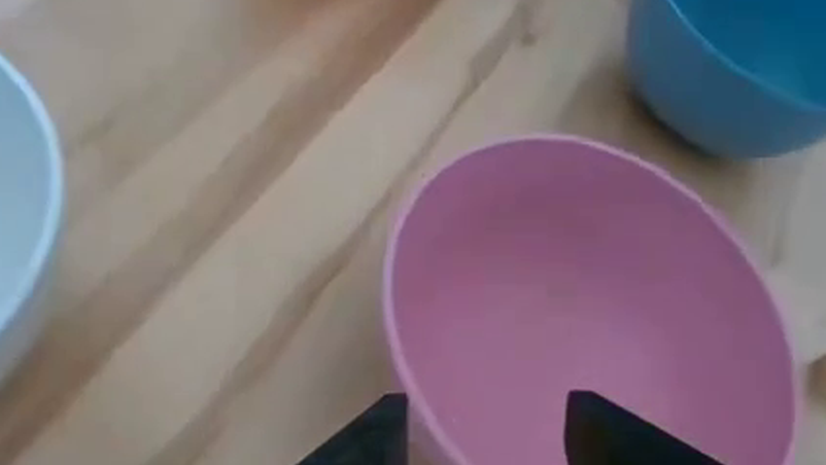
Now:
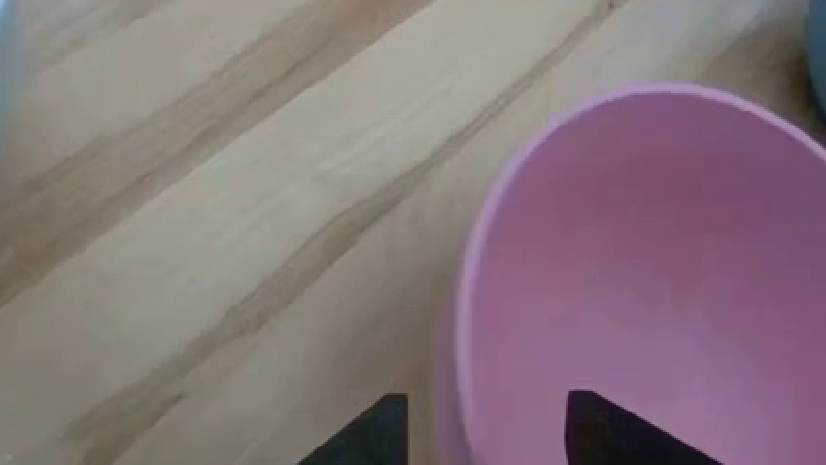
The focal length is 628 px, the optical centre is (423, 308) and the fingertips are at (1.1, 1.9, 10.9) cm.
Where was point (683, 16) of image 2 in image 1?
[535, 77]
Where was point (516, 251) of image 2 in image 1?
[427, 284]
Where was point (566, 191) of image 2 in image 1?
[461, 228]
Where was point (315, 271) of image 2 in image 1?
[290, 329]
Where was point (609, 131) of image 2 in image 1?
[476, 180]
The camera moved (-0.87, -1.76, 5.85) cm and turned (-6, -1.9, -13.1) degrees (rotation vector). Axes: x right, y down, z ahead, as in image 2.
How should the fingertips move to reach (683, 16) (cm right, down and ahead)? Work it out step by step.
Match in image 1: (535, 77)
Lens distortion: small
Without the rotation = (535, 77) rotated by (6, 1.9, 13.1) degrees = (622, 34)
Shift in x = 622 - 683 = -61 px
Pixels from centre = 622 - 423 = 199 px
Depth = (focal length · move right - pixels from centre · move ahead) / shift = (628 · (-0.87) - 199 · 5.85) / (-61) = (-546.36 - 1164.15) / (-61) = -1710.51 / (-61) = 28.0 cm
Right of the camera = (x - centre x) · depth / focal length = (683 - 423) · 28.0 / 628 = 11.6 cm
Down from the camera = (y - centre y) · depth / focal length = (16 - 308) · 28.0 / 628 = -13.0 cm
From the fingertips = (right, down, depth) - fingertips = (11.6, -13.0, 28.0) - (1.1, 1.9, 10.9) = (10.5, -14.9, 17.1) cm
Would the fingertips close on that exact spot? no
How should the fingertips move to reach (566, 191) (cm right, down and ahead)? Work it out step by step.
Match in image 1: (461, 228)
Lens distortion: small
Without the rotation = (461, 228) rotated by (6, 1.9, 13.1) degrees = (508, 174)
Shift in x = 508 - 566 = -58 px
Pixels from centre = 508 - 423 = 85 px
Depth = (focal length · move right - pixels from centre · move ahead) / shift = (628 · (-0.87) - 85 · 5.85) / (-58) = (-546.36 - 497.25) / (-58) = -1043.61 / (-58) = 18.0 cm
Right of the camera = (x - centre x) · depth / focal length = (566 - 423) · 18.0 / 628 = 4.1 cm
Down from the camera = (y - centre y) · depth / focal length = (191 - 308) · 18.0 / 628 = -3.4 cm
From the fingertips = (right, down, depth) - fingertips = (4.1, -3.4, 18.0) - (1.1, 1.9, 10.9) = (3.0, -5.3, 7.1) cm
Would the fingertips close on that exact spot? no
